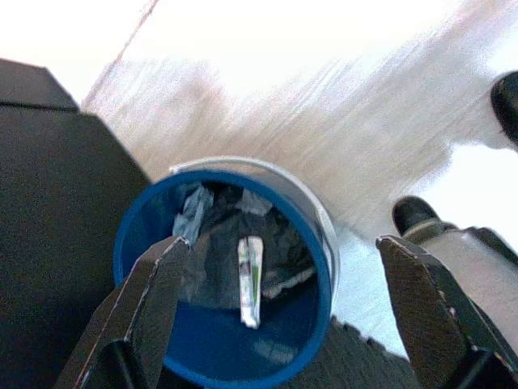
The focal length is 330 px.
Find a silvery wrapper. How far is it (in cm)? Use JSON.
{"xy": [249, 279], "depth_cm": 54.5}
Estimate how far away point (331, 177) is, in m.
0.623
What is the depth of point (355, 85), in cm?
59.0
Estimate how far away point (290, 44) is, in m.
0.628
